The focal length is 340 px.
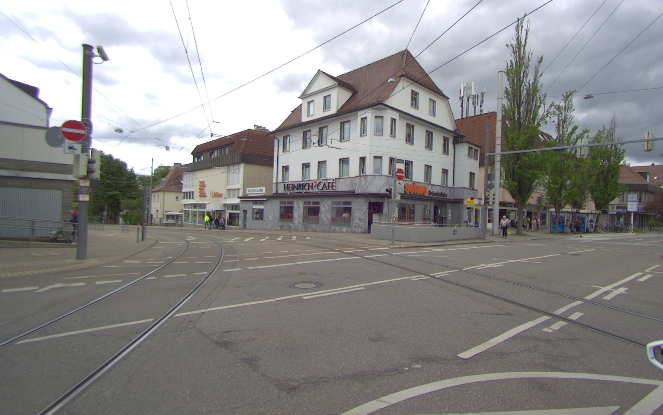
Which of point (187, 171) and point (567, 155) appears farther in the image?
point (187, 171)

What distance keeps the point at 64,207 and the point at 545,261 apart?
824 inches

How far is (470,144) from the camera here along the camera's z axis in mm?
34058

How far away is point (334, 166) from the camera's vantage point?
2916 cm

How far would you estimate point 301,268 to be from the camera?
8.67 meters

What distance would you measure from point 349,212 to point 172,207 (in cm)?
4948

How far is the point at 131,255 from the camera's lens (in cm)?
1088

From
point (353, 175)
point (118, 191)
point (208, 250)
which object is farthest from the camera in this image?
point (118, 191)

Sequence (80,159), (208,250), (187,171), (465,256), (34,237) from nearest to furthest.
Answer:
(80,159), (465,256), (208,250), (34,237), (187,171)

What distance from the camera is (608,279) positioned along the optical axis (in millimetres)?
7658

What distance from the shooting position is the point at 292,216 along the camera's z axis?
32982 mm

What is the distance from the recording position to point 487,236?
22614 mm

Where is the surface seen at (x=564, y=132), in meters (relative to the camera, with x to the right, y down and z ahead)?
(23.32, -7.53, 34.44)

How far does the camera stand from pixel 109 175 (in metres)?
76.9

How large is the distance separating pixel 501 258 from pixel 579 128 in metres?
31.0

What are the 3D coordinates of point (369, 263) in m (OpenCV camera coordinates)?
(1.00, 1.44, 9.67)

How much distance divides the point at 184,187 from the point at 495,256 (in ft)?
173

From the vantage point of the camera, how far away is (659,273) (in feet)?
28.6

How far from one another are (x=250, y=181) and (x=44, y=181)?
2652cm

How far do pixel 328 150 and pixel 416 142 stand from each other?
7.75 m

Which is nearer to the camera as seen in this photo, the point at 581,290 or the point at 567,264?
the point at 581,290

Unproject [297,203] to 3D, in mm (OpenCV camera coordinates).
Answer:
(-3522, -618, 32636)
